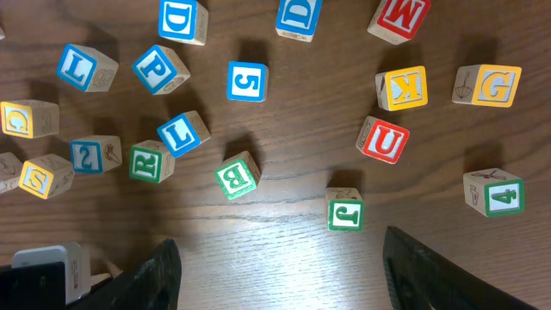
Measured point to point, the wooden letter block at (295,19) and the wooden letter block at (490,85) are one hundred fifty-seven millimetres apart.
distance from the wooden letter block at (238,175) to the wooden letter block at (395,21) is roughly one hundred seventy-three millimetres
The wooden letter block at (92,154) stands thirty-one millimetres high.
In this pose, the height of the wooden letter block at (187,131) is thirty-one millimetres.
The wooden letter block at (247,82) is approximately thirty-two millimetres in width.
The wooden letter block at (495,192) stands thirty-one millimetres high.
